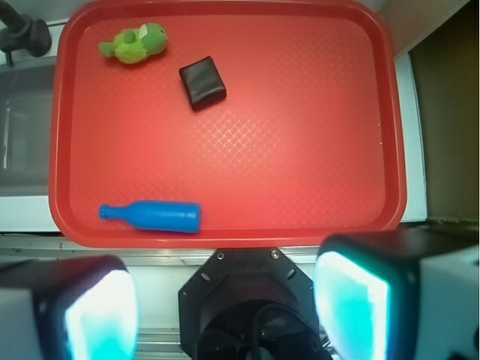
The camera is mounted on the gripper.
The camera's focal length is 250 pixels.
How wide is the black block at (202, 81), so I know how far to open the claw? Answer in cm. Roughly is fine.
4 cm
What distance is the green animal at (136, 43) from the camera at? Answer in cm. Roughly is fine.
29 cm
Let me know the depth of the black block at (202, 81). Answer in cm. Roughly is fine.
29 cm
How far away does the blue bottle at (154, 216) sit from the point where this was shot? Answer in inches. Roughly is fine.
11 in
